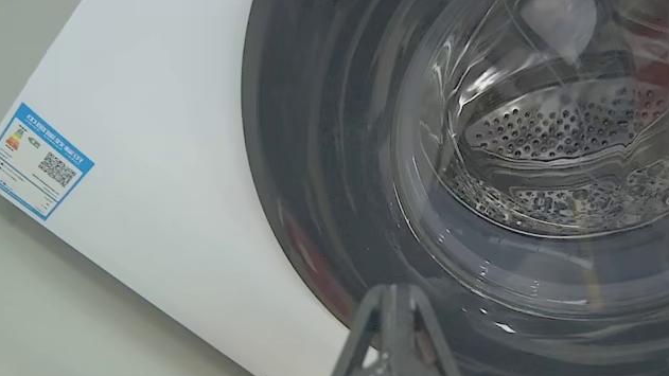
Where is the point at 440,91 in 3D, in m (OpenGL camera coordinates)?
(0.073, 0.065, -0.368)

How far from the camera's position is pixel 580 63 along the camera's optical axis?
1.138ft

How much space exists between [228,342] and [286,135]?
25.2cm

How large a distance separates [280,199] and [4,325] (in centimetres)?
29.3

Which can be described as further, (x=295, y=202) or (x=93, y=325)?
(x=93, y=325)

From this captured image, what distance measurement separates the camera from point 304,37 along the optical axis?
1.082 feet

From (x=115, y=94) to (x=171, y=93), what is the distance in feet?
0.15

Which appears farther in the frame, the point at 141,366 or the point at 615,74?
the point at 141,366

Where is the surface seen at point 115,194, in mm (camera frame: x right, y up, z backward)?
(-180, -7, -448)

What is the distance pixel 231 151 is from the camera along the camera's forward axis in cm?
40.0

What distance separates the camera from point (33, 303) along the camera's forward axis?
498 millimetres

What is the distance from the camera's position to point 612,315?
42.0cm

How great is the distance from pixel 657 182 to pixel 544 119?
0.341 ft

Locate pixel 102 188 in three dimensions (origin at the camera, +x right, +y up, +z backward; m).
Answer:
(-0.189, -0.002, -0.448)

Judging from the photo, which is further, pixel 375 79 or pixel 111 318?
pixel 111 318

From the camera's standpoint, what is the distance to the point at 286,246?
394 mm

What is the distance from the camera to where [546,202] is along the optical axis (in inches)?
16.14

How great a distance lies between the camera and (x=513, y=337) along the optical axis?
0.43 metres

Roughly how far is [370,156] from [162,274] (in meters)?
0.23

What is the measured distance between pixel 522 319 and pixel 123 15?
0.38 m

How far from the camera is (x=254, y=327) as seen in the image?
1.603 ft
